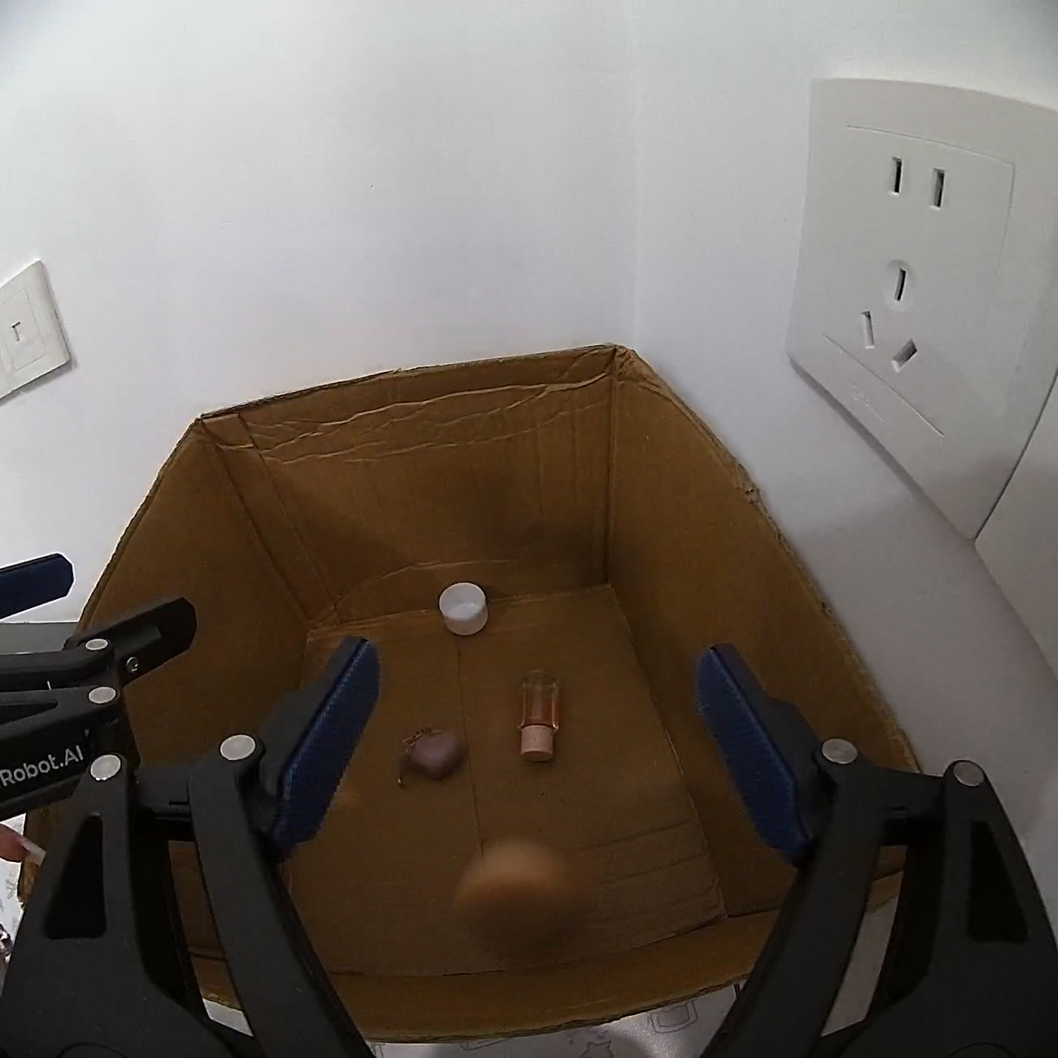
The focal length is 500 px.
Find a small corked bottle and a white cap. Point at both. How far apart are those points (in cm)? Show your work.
Small corked bottle: at (539, 713), depth ≈ 31.7 cm
White cap: at (465, 609), depth ≈ 37.3 cm
Difference in the image plane ≈ 8.3 cm
Depth difference = 37.3 - 31.7 = 5.6 cm
Total distance = √(difference in the image plane² + depth difference²) = √(8.3² + 5.6²) = 10.0 cm
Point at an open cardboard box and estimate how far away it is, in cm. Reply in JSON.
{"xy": [697, 505], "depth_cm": 22.3}
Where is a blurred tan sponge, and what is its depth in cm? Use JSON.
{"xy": [513, 896], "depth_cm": 23.3}
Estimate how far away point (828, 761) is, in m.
0.067
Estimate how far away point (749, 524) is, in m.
0.176
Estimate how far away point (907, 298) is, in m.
0.078
